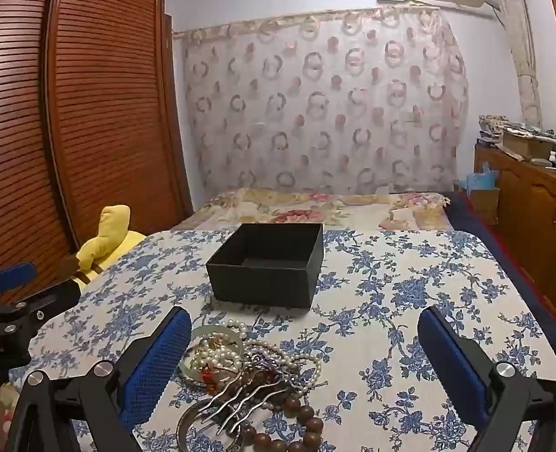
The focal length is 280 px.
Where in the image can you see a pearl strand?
[220, 355]

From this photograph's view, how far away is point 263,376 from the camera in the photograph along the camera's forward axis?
0.220 m

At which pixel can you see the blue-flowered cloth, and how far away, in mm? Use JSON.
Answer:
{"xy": [397, 289], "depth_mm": 329}

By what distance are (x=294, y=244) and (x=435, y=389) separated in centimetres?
28.7

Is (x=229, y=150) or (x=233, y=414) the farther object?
(x=229, y=150)

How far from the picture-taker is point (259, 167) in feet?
7.609

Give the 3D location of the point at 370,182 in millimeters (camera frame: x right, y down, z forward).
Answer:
(739, -358, 2157)

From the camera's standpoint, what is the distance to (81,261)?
0.594m

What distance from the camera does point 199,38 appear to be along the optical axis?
1.965m

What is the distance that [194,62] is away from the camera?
6.759 feet

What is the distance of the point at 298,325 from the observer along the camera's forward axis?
0.299 meters

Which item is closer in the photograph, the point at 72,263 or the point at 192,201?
the point at 72,263

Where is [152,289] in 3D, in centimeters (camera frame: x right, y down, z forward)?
(-19.7, 9.7, 39.9)

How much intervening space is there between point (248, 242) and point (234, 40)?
2175mm

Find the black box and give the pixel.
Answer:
[267,264]

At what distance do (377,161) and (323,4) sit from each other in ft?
4.514

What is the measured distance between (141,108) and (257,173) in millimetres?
1300

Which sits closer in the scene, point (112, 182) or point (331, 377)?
point (331, 377)

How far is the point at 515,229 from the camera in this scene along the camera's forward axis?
126.8 centimetres

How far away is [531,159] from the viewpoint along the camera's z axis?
1111 millimetres
